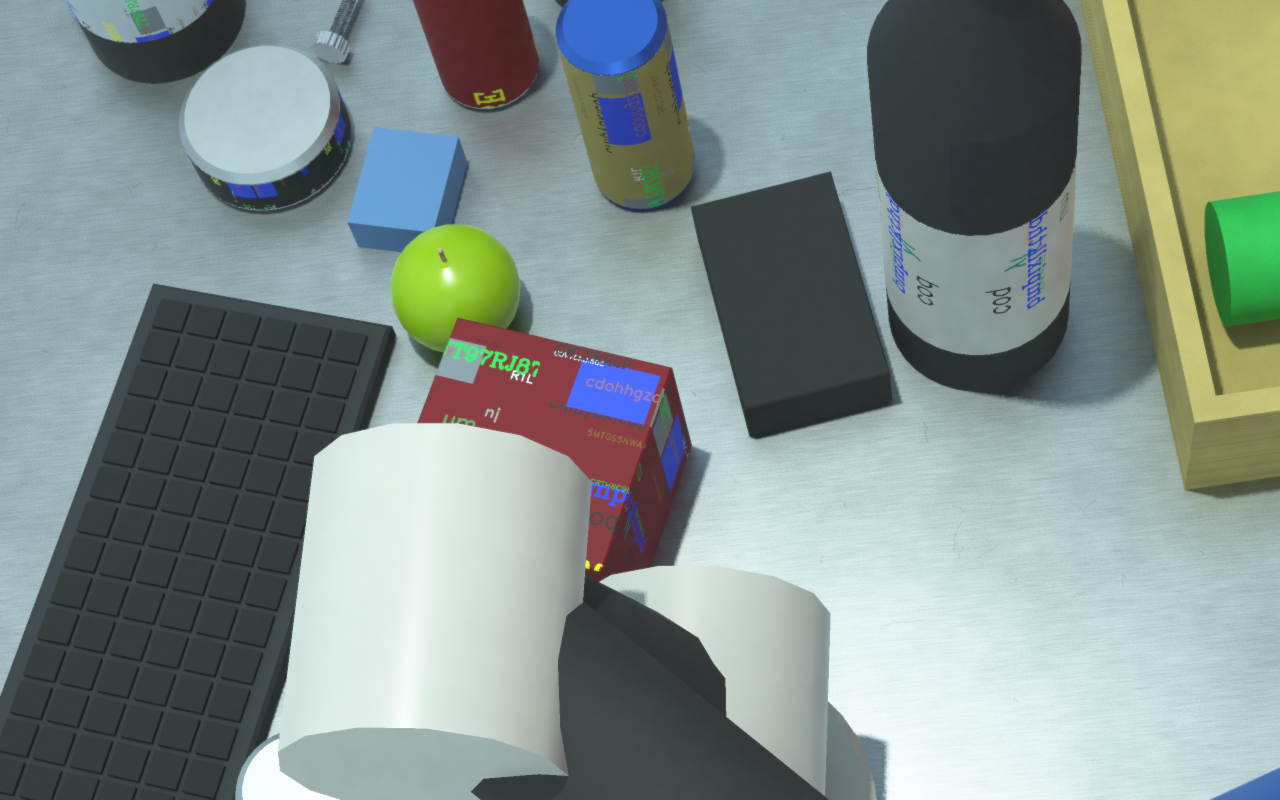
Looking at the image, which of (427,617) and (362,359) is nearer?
(427,617)

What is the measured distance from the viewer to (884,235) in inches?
47.00

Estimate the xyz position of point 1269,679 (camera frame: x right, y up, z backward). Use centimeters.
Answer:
(28.6, -12.7, -118.8)

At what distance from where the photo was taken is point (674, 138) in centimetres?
128.9

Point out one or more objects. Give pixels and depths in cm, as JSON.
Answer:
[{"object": "can", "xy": [265, 127], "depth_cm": 134.3}]

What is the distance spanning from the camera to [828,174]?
1294 millimetres

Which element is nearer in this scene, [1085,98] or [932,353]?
[932,353]

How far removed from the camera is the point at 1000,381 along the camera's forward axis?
126.0 cm

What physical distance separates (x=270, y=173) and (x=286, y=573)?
21.4 cm

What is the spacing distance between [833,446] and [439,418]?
197 mm

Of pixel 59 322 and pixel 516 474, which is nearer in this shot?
pixel 516 474

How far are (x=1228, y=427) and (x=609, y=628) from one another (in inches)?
13.94

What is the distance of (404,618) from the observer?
0.914 metres

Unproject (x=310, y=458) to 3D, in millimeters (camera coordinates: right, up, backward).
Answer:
(-161, -29, -1278)

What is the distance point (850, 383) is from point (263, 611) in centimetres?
30.0

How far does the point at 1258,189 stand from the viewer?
1.293 metres

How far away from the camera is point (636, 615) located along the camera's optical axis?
1009 mm

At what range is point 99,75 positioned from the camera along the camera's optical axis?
1414 mm
